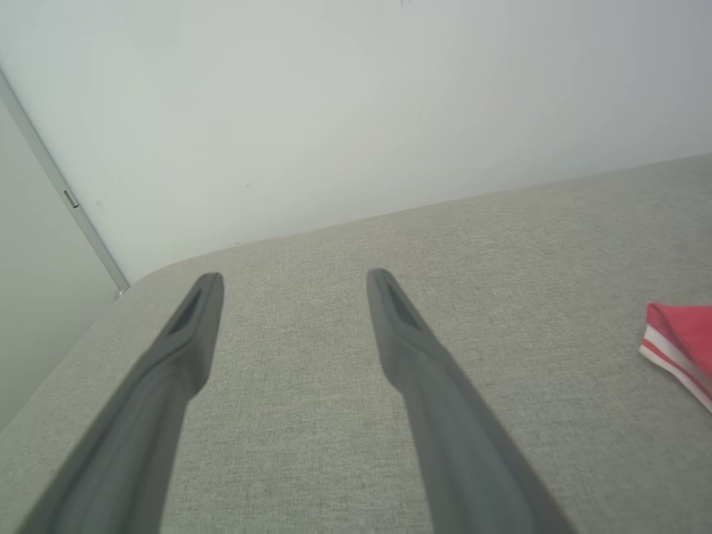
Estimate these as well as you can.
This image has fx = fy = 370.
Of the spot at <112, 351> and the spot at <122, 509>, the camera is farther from the spot at <112, 351>.
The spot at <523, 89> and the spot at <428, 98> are 14 cm apart.
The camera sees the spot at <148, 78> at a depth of 55 cm.
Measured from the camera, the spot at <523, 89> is 56 cm away.
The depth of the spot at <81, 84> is 55 cm.
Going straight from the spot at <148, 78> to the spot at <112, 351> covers 46 cm.
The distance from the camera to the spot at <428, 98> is 57 cm.
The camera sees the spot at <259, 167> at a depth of 63 cm.
